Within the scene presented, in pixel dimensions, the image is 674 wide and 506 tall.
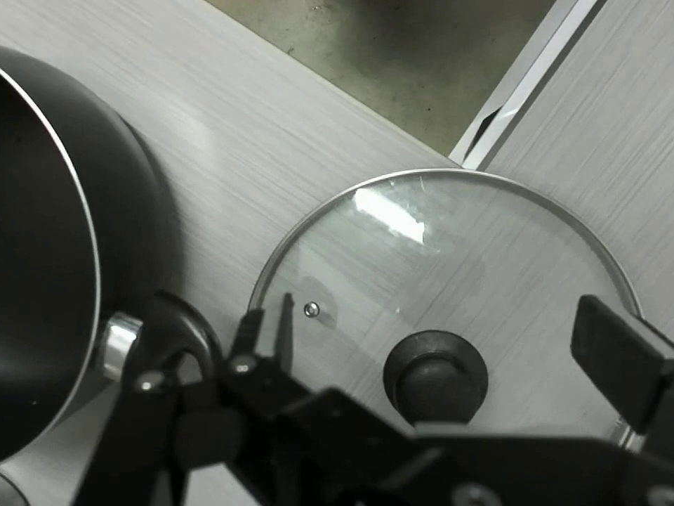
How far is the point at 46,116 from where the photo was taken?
237 mm

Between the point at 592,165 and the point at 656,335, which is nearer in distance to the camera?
the point at 656,335

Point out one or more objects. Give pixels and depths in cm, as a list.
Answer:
- lid [474,254]: 31.3 cm
- knob [439,380]: 27.4 cm

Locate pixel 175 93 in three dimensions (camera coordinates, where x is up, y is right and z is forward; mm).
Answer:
(100, -102, 325)

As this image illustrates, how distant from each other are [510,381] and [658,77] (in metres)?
0.193

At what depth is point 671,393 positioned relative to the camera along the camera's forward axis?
101mm

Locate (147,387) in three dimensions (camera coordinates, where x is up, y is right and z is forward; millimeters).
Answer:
(-27, -38, 103)

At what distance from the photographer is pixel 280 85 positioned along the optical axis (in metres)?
0.314

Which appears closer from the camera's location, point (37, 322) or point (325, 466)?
point (325, 466)

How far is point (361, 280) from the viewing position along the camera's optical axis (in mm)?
327

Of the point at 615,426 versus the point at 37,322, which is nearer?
the point at 615,426

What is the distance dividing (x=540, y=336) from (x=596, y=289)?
4.3 centimetres

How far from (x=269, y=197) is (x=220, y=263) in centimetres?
5.5

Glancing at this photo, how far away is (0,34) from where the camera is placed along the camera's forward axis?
337 mm

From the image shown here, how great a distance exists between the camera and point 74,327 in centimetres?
36.1

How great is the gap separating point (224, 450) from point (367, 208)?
22.1 cm

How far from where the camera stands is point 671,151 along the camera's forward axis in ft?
0.941

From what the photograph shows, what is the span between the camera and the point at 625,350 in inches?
5.30
